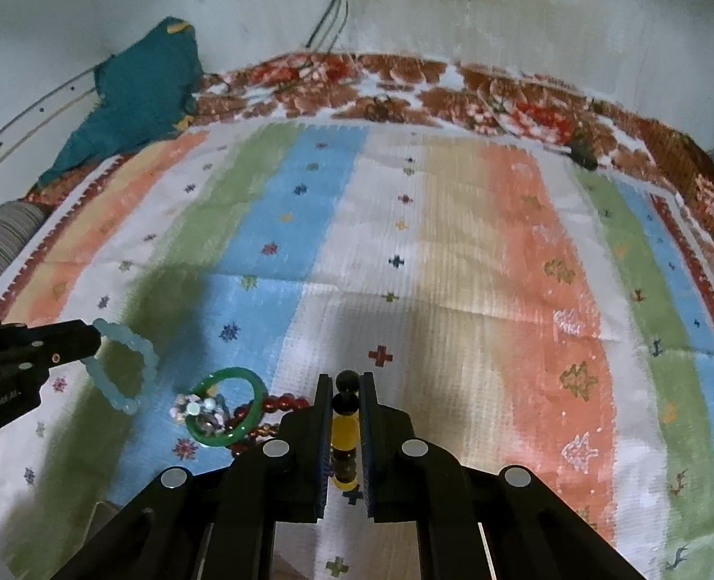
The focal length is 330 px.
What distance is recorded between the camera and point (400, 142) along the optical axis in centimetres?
52.0

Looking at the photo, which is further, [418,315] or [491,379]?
[418,315]

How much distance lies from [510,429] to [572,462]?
0.222ft

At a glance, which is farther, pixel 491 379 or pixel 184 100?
pixel 184 100

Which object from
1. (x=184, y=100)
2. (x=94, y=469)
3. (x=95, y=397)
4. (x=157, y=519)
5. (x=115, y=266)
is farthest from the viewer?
(x=184, y=100)

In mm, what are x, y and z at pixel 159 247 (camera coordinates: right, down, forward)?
(-255, -58, 370)

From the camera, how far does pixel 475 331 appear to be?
283 mm

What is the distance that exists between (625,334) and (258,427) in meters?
0.382

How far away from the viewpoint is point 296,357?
10.73 inches

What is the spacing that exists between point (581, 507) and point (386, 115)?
687mm

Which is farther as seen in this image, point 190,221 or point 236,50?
point 236,50

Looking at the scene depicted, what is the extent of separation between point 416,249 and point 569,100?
2.323 ft

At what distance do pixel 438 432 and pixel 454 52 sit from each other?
873mm

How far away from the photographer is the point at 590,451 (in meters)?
0.204

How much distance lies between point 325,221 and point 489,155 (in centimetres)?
32.2

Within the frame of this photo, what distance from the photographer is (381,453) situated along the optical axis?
75mm

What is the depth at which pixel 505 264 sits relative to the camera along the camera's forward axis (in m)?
0.336

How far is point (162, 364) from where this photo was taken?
268 millimetres

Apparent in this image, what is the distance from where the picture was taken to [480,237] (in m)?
0.364

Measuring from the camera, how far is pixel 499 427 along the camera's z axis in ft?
0.744

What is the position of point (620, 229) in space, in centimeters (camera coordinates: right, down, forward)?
(41.4, -10.1, 38.9)

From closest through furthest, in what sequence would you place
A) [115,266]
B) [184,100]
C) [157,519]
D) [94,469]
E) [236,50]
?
[157,519]
[94,469]
[115,266]
[184,100]
[236,50]

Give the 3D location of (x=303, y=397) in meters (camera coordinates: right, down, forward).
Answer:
(-0.042, 0.085, 0.248)
